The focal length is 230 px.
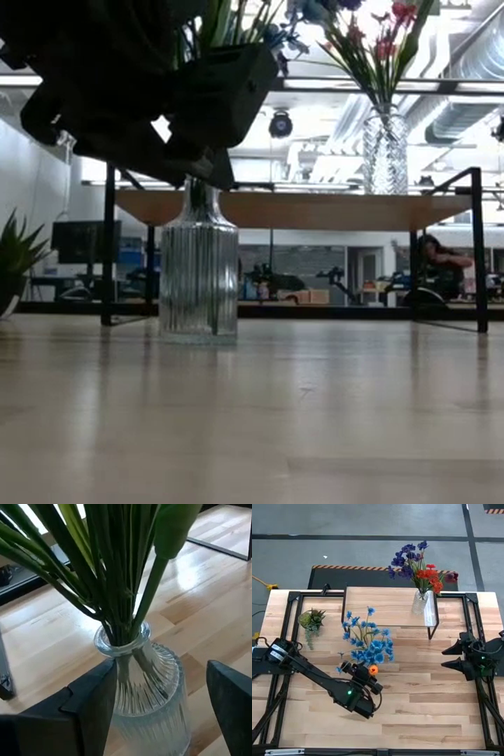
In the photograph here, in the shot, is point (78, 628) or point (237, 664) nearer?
point (237, 664)

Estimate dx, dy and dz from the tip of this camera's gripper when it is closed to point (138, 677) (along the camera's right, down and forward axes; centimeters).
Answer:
(-1.3, 0.4, 0.8)

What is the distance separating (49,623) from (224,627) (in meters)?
0.257

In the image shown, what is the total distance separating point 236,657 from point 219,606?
8.9 cm

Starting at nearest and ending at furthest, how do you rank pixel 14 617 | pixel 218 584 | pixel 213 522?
pixel 218 584 → pixel 14 617 → pixel 213 522

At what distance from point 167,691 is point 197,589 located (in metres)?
0.246

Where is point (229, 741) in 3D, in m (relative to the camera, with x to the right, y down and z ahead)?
(0.039, 0.042, 0.081)

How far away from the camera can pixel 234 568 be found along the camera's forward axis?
13.80 inches

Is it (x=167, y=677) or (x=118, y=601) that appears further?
(x=167, y=677)

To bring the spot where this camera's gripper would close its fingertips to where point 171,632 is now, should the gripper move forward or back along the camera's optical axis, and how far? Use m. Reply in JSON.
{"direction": "forward", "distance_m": 0.176}

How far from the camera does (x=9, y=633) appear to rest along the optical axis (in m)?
0.371

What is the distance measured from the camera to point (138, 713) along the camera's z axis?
121 mm

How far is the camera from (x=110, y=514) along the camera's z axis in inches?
2.65

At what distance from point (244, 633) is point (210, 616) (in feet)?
0.160

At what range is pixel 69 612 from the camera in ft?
1.222

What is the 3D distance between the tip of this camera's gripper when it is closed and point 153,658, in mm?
12

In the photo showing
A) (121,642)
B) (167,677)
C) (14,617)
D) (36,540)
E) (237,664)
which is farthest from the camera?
(14,617)

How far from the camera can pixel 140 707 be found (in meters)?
0.121

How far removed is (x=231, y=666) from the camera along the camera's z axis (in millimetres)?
226

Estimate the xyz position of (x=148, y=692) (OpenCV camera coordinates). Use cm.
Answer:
(1.2, 3.3, 12.0)

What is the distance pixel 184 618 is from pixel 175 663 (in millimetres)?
175

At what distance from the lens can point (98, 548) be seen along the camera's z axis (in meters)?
0.073

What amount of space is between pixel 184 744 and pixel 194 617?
165mm

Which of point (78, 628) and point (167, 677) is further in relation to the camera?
point (78, 628)

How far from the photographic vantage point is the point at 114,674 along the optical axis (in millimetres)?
99

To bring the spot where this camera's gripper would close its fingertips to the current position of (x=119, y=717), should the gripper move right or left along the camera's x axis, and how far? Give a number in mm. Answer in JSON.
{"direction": "left", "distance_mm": 23}

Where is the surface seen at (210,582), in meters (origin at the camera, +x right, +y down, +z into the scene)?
(0.129, -0.072, 0.338)
